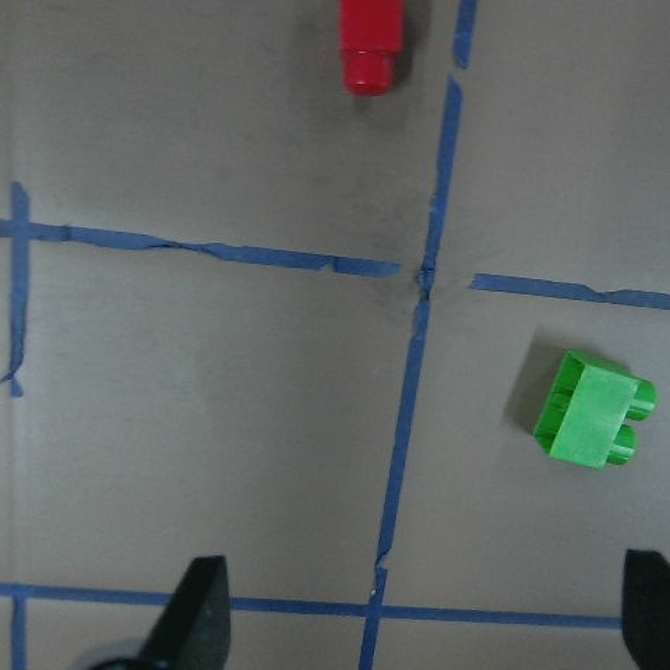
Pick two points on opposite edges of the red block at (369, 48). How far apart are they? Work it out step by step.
Physical size ≈ 3.2 cm
Edge pixels: (341, 48), (402, 48)
Size in the image = 402 − 341 = 61 px
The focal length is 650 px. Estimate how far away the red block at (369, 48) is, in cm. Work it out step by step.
Distance from the camera = focal length × physical size ÷ size in the image = 650 × 3.2 ÷ 61 = 34.1 cm
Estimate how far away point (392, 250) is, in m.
0.390
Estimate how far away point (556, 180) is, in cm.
38.7
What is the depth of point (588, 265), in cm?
40.2
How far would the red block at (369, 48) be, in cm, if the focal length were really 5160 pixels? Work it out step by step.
Distance from the camera = focal length × physical size ÷ size in the image = 5160 × 3.2 ÷ 61 = 270.7 cm
